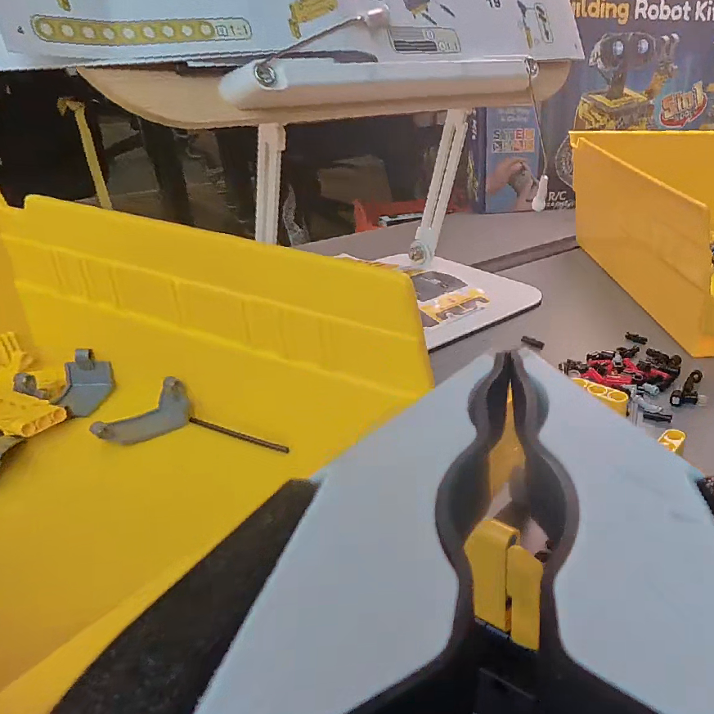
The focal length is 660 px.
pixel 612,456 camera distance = 3.7 inches.
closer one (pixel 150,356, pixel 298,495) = Pixel 298,495.
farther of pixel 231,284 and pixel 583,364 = Pixel 583,364.
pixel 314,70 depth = 14.5 inches.
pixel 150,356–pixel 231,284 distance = 3.2 inches.
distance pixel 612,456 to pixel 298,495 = 1.8 inches.
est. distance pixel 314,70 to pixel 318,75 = 0.1 inches.
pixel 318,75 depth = 14.5 inches.
